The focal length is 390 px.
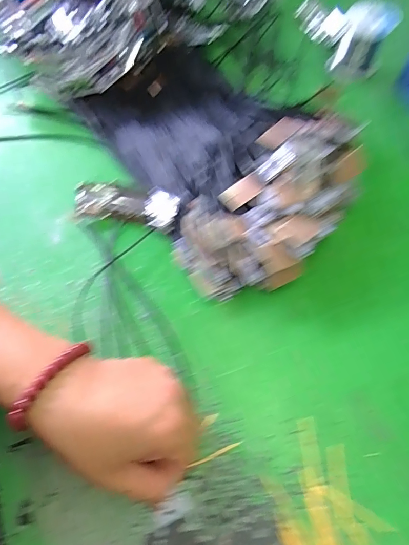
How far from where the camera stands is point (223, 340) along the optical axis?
1.086ft

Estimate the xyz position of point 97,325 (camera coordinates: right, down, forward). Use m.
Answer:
(-0.094, 0.046, 0.336)

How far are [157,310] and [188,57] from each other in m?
0.374

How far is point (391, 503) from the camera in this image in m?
0.274

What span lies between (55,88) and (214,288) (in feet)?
1.124

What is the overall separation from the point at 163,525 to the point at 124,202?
0.912 feet

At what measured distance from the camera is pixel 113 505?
10.50 inches

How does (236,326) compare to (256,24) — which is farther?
(256,24)

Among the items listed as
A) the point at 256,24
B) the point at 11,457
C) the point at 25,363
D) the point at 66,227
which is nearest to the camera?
the point at 25,363

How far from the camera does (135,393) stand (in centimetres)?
23.3

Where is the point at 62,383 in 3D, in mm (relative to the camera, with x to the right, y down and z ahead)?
(-83, 65, 224)

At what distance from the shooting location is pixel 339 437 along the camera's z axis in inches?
11.63

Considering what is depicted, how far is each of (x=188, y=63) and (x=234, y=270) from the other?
33.6 cm

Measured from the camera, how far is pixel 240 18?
57.8cm

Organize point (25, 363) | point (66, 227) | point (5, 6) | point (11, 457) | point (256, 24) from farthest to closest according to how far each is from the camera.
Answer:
point (256, 24), point (5, 6), point (66, 227), point (11, 457), point (25, 363)

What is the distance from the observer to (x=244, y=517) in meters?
0.268

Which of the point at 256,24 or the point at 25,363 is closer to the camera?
the point at 25,363

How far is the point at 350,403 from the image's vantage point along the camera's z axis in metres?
0.307

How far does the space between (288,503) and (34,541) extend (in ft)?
0.572

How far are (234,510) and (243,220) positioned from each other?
9.03 inches

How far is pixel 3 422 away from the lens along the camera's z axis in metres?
0.290

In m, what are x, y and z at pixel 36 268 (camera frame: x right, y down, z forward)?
(-0.158, -0.004, 0.359)
